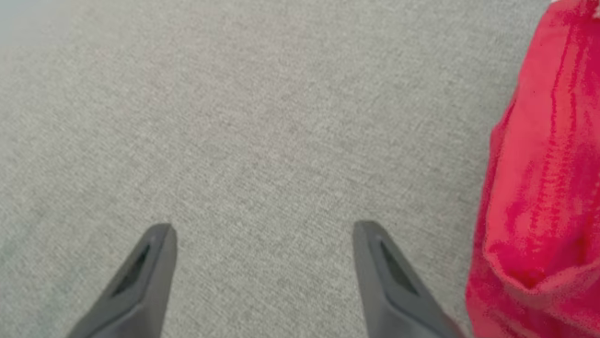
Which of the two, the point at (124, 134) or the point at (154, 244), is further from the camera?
the point at (124, 134)
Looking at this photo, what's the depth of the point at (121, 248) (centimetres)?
~21.7 centimetres
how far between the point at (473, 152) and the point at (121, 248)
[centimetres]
~16.9 centimetres
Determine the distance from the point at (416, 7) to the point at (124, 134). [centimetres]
~18.7 centimetres
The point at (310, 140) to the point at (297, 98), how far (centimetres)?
~3.3 centimetres
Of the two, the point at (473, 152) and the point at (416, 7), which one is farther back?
the point at (416, 7)
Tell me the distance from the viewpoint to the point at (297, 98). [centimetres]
~24.8 centimetres
